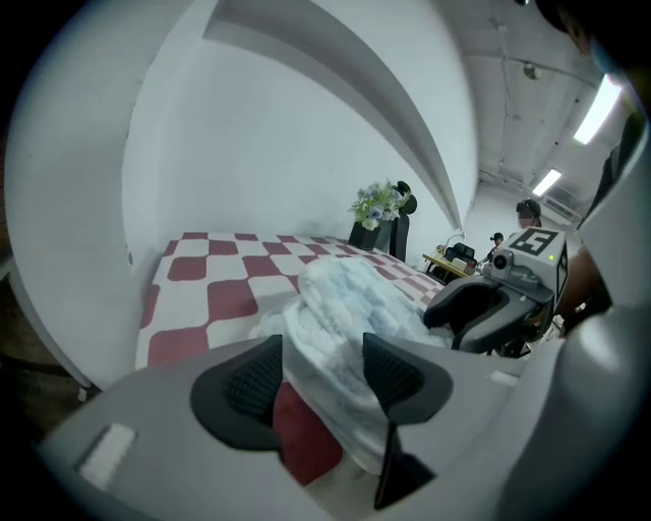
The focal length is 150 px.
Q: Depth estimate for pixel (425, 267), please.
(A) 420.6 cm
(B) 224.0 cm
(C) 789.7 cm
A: (B) 224.0 cm
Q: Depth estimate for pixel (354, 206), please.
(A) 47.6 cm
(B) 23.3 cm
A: (A) 47.6 cm
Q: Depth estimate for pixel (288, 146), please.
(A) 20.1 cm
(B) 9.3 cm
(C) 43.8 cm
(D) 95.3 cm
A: (C) 43.8 cm
